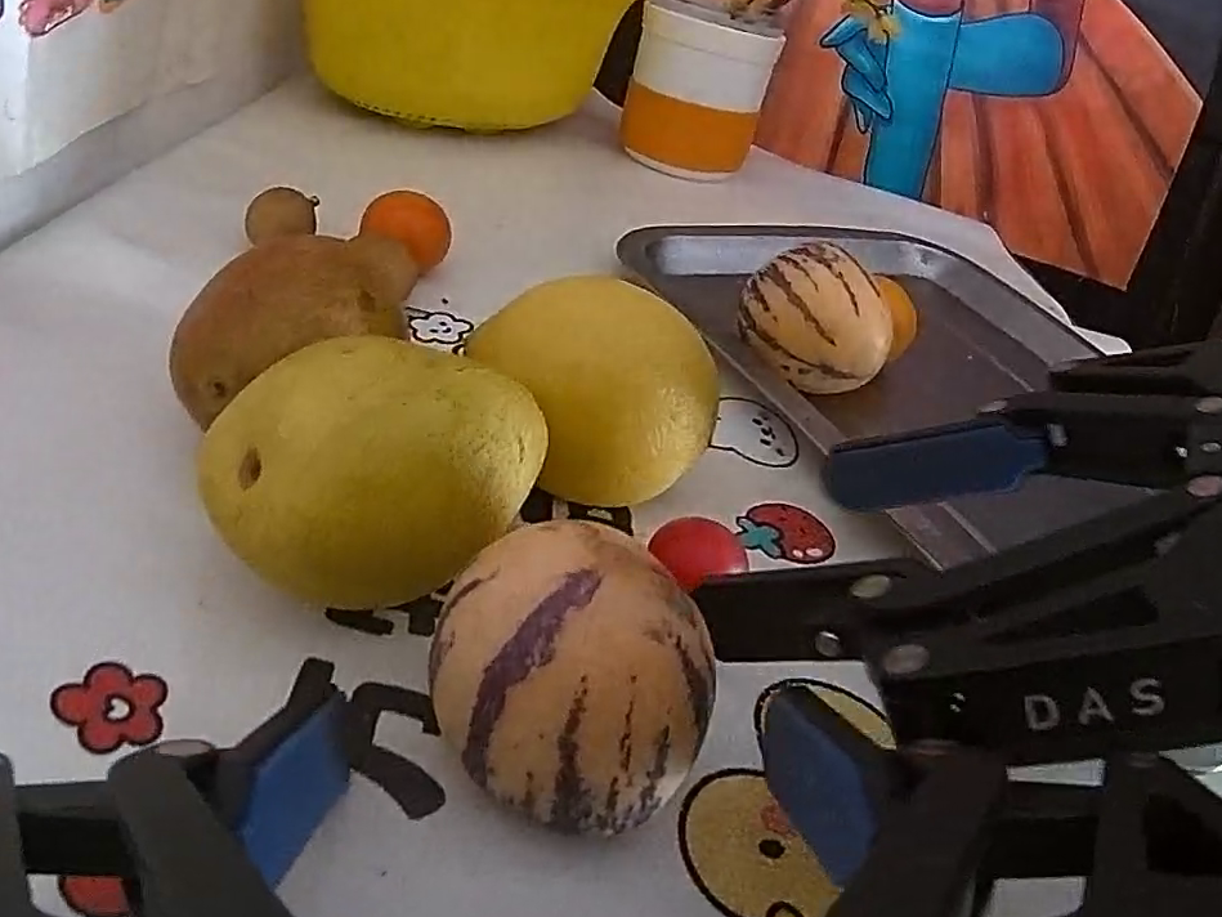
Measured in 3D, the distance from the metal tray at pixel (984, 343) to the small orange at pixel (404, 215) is 0.26 m.
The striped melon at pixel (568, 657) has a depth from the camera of 0.14 m.
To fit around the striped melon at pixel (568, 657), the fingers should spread 0.05 m.
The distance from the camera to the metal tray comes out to 0.40 m.
